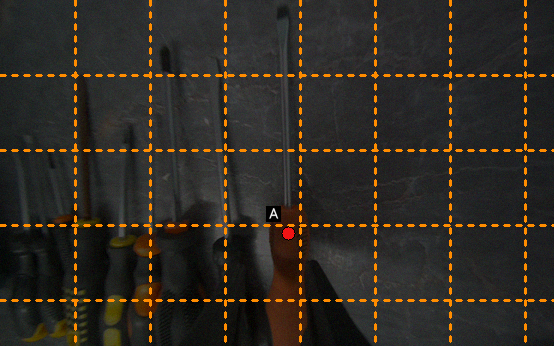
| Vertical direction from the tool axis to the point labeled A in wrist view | Up |
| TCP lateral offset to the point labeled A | 0.007 metres to the right |
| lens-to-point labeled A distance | 0.100 metres |
